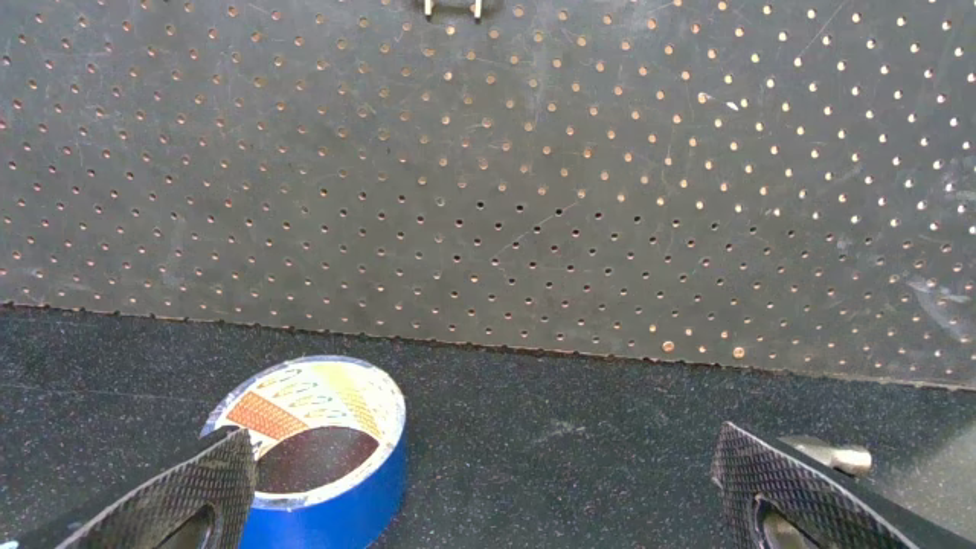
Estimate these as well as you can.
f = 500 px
- fingertips to the tape roll along approach axis: 137 mm
- the tape roll L/R: left
